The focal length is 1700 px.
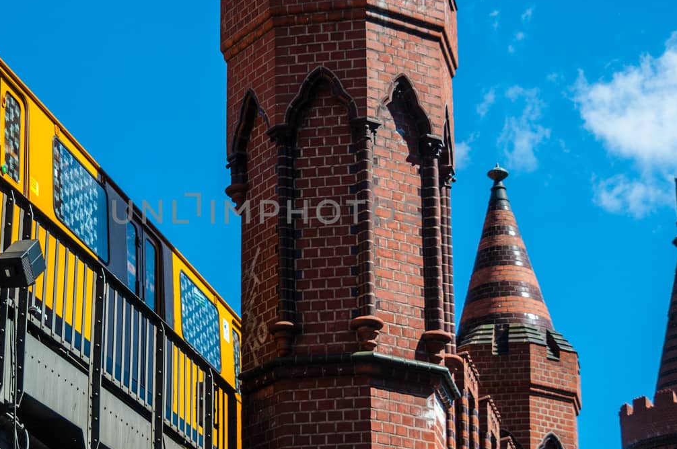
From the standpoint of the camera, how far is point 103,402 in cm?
1288

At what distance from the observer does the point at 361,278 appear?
17.3 metres

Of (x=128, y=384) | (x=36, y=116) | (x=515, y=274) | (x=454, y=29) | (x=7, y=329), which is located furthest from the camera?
(x=515, y=274)

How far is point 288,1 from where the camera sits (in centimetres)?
1807

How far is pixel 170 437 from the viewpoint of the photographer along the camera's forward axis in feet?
47.6

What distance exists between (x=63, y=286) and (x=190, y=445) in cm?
339

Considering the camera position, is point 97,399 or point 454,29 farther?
point 454,29

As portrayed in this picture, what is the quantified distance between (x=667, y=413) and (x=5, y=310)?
39665 mm

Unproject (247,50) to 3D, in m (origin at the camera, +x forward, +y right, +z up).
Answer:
(18.58, -0.99, 1.91)

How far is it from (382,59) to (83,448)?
22.8 feet

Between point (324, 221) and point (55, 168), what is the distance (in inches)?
110

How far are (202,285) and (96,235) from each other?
5.30 meters

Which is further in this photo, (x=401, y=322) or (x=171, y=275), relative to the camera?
(x=171, y=275)

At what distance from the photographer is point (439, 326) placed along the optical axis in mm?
17478

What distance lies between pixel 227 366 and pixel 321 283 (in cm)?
657

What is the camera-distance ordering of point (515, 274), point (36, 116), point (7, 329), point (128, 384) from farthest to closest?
point (515, 274) > point (36, 116) > point (128, 384) > point (7, 329)

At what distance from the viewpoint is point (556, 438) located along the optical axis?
30074 mm

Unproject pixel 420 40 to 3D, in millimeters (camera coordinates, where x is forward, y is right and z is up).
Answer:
(18491, 885, 1994)

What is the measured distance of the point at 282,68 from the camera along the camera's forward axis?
18.0 meters

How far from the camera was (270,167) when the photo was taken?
704 inches

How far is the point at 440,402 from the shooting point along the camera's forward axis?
17564 millimetres

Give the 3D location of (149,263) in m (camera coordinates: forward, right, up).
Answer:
(20.39, -2.27, -0.47)

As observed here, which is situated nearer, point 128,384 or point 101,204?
point 128,384
